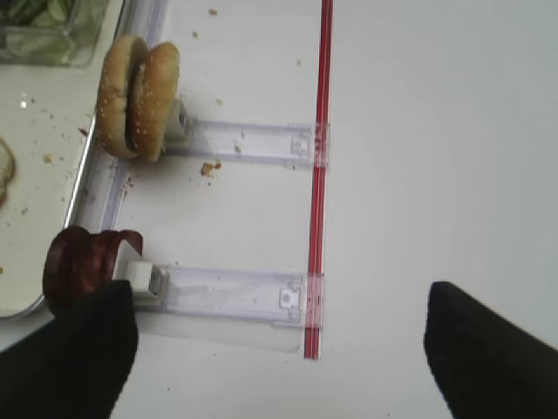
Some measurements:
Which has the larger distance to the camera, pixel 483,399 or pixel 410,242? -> Pixel 410,242.
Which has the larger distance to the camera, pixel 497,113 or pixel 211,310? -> Pixel 497,113.
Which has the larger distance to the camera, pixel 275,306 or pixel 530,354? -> Pixel 275,306.
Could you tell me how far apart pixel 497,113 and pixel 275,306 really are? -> About 25.5 cm.
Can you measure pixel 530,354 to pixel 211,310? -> About 25.6 cm.
